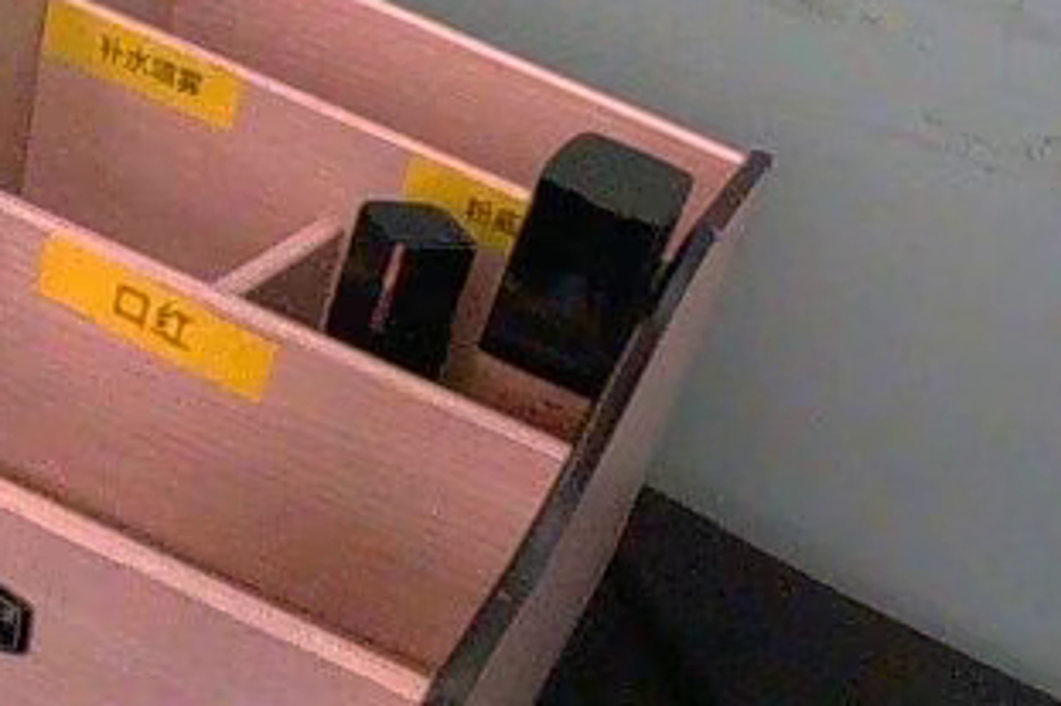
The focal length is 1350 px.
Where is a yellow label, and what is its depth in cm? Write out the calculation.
Position in the image: (83, 281)
Opposite edges: (41, 259), (268, 377)
Apparent span = √((268 − 41)² + (377 − 259)²) = 256 px
Physical span ≈ 5.1 cm
Depth = focal length × physical span / apparent span = 1350 × 5.1 / 256 = 26.9 cm
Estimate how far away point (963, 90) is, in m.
0.384
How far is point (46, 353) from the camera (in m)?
0.269
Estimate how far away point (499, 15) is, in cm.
41.7
